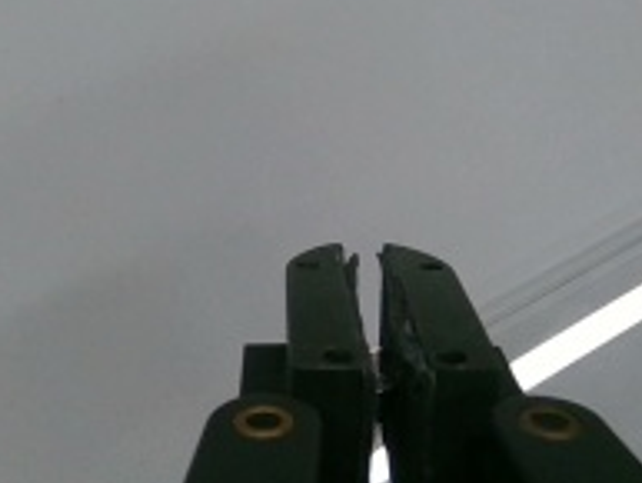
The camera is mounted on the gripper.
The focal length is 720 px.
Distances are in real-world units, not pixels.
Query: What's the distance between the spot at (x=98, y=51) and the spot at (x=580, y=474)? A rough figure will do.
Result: A string stretched from the spot at (x=98, y=51) to the spot at (x=580, y=474) would measure 176 mm.
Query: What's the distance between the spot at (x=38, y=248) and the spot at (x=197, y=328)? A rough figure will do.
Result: A string stretched from the spot at (x=38, y=248) to the spot at (x=197, y=328) would measure 45 mm.
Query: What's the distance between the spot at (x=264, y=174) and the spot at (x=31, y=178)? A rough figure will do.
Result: A string stretched from the spot at (x=264, y=174) to the spot at (x=31, y=178) would measure 59 mm.
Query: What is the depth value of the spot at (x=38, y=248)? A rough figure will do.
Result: Relative to the camera, the spot at (x=38, y=248) sits at a depth of 170 mm.
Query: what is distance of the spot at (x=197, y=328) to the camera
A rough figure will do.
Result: Seen from the camera, the spot at (x=197, y=328) lies at a depth of 161 mm.
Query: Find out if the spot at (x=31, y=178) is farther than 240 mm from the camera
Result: nope
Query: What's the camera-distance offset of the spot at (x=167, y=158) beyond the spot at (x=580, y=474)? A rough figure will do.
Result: Subtracting the depth of the spot at (x=580, y=474) from that of the spot at (x=167, y=158) gives 118 mm.
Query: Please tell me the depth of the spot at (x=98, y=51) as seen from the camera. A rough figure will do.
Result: The camera is separated from the spot at (x=98, y=51) by 200 mm.
